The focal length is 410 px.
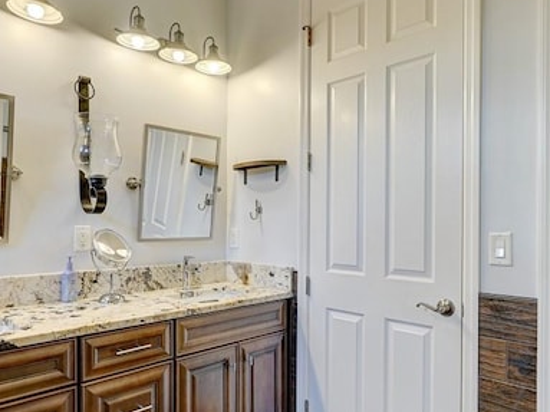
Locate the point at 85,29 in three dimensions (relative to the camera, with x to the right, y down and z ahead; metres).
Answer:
(-0.93, -0.86, 2.08)

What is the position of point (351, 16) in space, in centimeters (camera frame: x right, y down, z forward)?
(37, -92, 206)

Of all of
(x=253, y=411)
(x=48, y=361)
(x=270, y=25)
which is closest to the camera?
(x=48, y=361)

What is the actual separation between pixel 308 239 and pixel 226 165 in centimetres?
81

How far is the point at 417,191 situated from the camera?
1782 mm

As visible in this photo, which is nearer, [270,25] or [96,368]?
[96,368]

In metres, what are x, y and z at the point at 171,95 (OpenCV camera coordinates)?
(-0.59, -0.63, 2.42)

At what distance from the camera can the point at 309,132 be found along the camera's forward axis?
222 cm

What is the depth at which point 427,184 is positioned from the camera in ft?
5.77

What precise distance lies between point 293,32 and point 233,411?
2001 millimetres

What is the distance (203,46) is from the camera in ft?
8.54

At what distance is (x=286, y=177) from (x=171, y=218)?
0.70m

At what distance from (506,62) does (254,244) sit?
1.55m

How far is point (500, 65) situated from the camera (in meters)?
1.60

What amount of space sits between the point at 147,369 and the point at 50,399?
1.16 ft

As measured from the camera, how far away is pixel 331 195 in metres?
2.10

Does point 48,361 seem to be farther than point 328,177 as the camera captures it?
No

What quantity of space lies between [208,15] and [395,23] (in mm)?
1271

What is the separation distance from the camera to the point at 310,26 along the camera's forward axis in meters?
2.24

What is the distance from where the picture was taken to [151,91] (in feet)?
7.64

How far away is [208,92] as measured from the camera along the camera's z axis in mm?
2605

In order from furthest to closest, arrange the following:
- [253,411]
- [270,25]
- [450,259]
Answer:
1. [270,25]
2. [253,411]
3. [450,259]

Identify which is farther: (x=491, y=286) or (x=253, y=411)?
(x=253, y=411)
